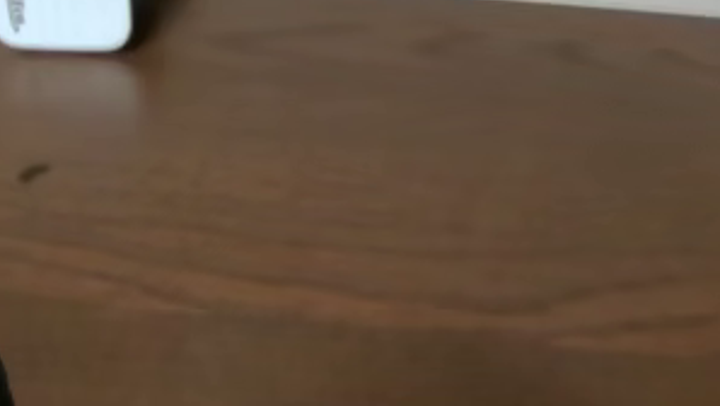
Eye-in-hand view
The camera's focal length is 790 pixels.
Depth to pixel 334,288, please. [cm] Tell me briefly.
About 34 centimetres from the camera.
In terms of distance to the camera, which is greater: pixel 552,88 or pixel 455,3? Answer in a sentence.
The farther one is pixel 455,3.
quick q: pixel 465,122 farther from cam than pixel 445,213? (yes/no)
Yes.
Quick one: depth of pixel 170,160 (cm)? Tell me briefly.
Estimated at 41 centimetres.
